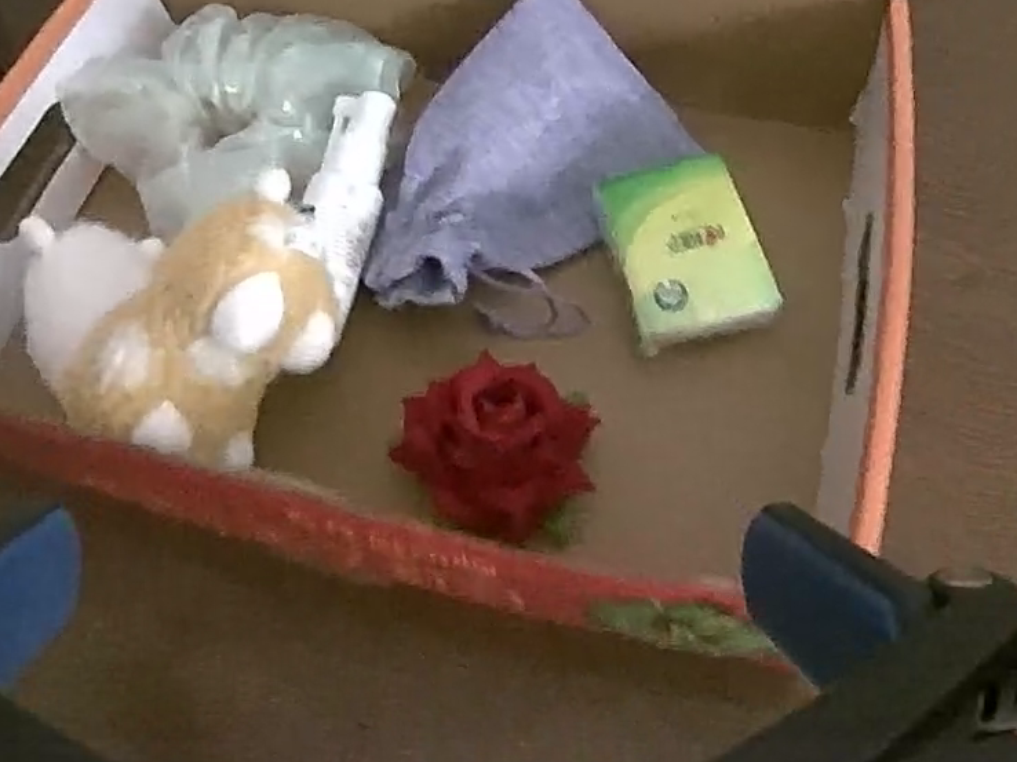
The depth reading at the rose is thirty centimetres.
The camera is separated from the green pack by thirty-four centimetres.
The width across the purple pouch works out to eight centimetres.
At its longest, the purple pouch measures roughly thirteen centimetres.
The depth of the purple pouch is thirty-six centimetres.
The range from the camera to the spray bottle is thirty-seven centimetres.
